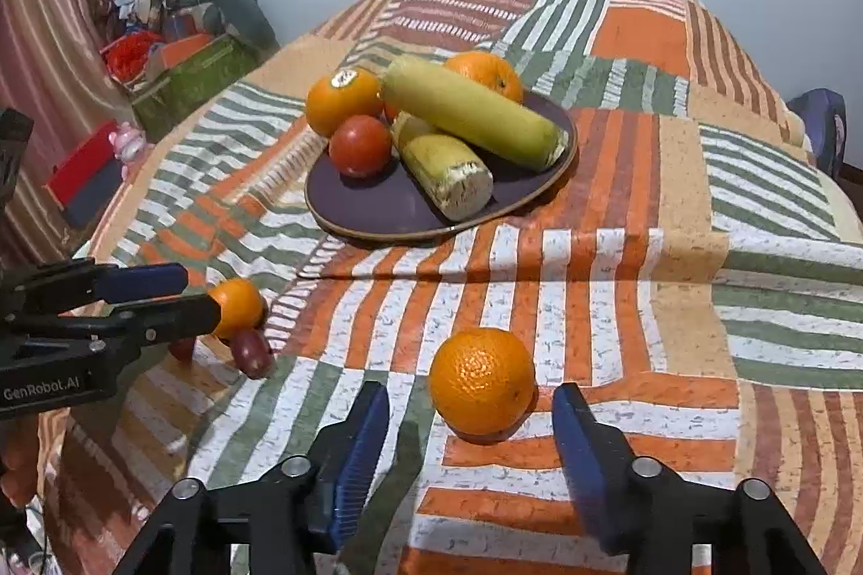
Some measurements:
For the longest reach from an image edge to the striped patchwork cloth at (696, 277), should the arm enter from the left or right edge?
left
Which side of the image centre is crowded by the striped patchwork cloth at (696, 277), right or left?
right
